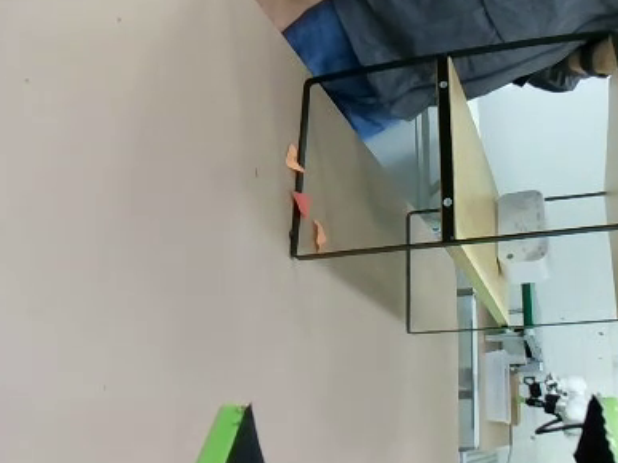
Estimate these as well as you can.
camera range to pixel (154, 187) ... 38.1 centimetres.
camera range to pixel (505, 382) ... 219.4 centimetres.
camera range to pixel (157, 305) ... 37.2 centimetres.
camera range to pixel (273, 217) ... 53.4 centimetres.
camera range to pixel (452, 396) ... 115.5 centimetres.
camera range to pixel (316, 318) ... 59.2 centimetres.
